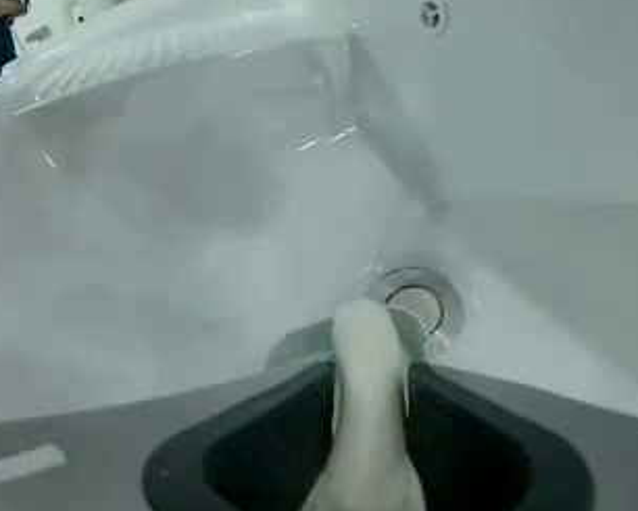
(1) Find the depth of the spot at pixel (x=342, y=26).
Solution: 9.1 in.
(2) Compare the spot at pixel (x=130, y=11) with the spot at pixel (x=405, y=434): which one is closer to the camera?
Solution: The spot at pixel (x=405, y=434).
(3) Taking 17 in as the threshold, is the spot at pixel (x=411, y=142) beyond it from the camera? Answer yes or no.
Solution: No.
